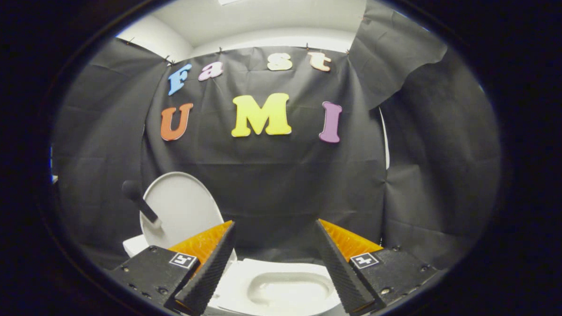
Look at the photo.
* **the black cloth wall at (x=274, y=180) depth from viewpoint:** 973 mm
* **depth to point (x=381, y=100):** 696 mm
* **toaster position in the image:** Not in view
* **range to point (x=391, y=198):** 750 mm
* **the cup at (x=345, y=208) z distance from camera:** Not visible
